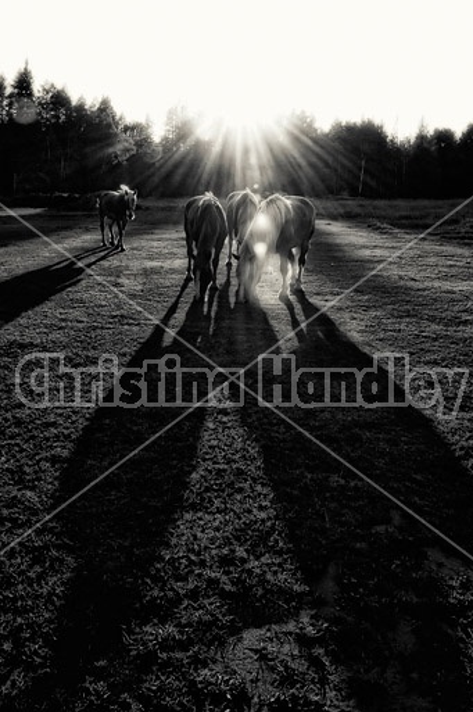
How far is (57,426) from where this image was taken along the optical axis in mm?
5112

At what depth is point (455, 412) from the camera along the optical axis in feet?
18.4

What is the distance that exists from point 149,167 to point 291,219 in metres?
52.3

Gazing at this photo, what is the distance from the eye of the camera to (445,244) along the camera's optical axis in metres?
19.6

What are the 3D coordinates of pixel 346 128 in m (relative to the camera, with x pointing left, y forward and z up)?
(-15.65, 69.80, 32.43)

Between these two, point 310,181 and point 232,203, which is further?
point 310,181

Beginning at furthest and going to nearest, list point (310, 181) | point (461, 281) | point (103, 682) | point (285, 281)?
point (310, 181)
point (461, 281)
point (285, 281)
point (103, 682)

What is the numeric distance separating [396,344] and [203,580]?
5786 mm

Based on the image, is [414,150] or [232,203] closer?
[232,203]

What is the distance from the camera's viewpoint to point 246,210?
1040cm

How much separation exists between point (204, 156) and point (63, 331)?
186 feet

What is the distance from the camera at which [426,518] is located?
3.81 metres

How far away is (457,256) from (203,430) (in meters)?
14.9

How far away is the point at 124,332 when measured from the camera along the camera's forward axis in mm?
8177

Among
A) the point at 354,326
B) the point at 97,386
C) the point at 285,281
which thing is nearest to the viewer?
the point at 97,386

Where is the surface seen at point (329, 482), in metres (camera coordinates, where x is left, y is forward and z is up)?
(-0.84, 4.26, -1.14)

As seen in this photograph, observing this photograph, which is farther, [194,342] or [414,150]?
[414,150]

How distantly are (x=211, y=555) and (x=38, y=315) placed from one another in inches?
274

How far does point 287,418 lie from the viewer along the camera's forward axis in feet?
17.7

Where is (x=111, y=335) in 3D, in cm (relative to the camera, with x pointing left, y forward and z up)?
(210, 802, 35)

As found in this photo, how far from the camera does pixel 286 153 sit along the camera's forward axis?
2476 inches

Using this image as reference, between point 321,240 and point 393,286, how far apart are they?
28.4 feet

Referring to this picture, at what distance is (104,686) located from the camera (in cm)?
245
